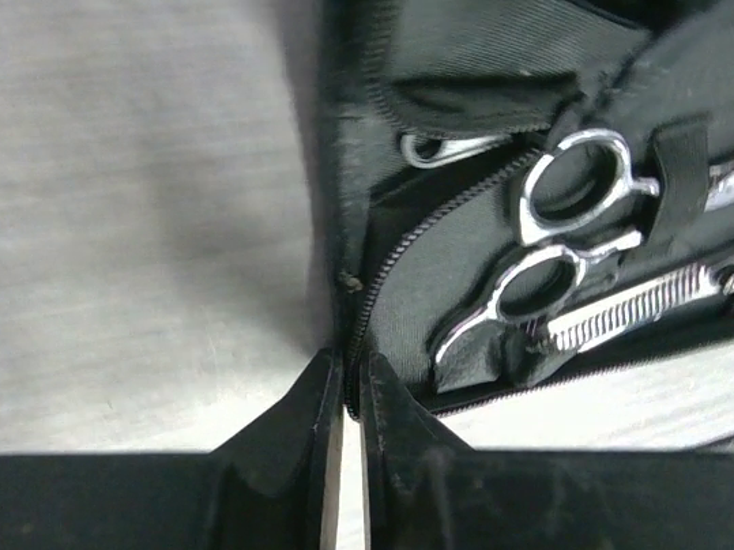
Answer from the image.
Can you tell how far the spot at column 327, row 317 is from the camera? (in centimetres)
about 14.3cm
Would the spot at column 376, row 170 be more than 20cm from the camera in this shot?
nope
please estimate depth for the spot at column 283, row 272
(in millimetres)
about 130mm
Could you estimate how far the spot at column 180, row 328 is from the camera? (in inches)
about 5.1in
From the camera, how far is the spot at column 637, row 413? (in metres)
about 0.241m
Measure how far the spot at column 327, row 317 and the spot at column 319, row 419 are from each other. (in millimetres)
about 46mm
